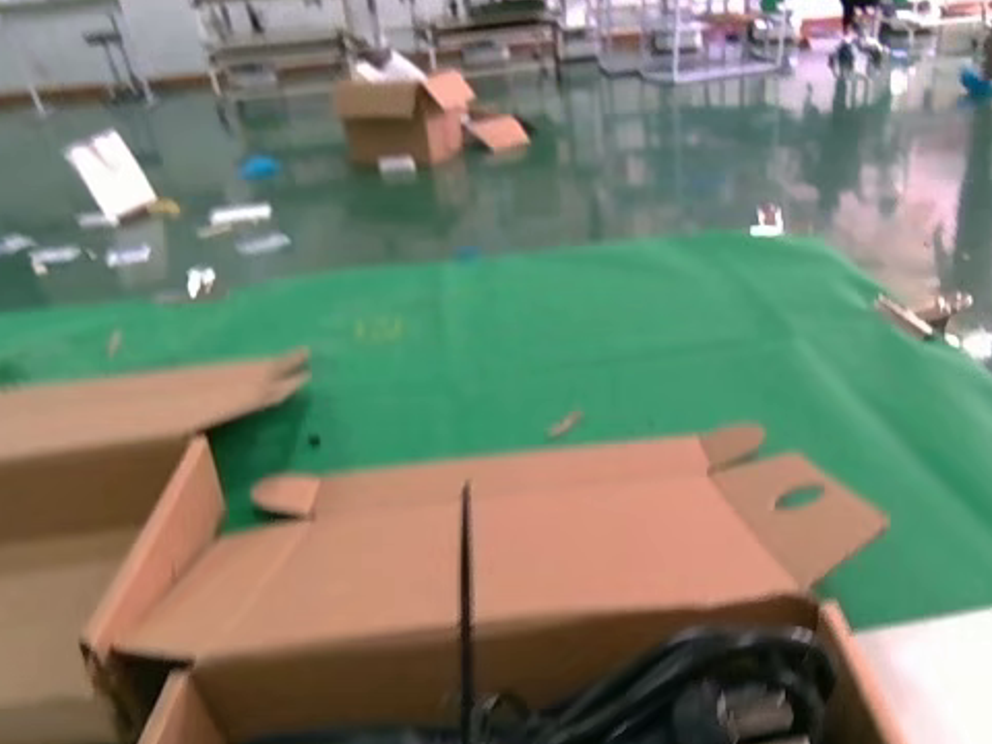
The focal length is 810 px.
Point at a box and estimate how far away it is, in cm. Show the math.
Pixel: (391, 116)
Edge pixels: (343, 125), (464, 115)
Size in pixels = √((464 - 343)² + (125 - 115)²) = 121 px
Physical size ≈ 62.2 cm
Depth = focal length × physical size / size in pixels = 810 × 62.2 / 121 = 416.4 cm
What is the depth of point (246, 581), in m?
0.38
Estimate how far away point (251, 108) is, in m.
5.72
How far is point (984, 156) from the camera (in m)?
3.96
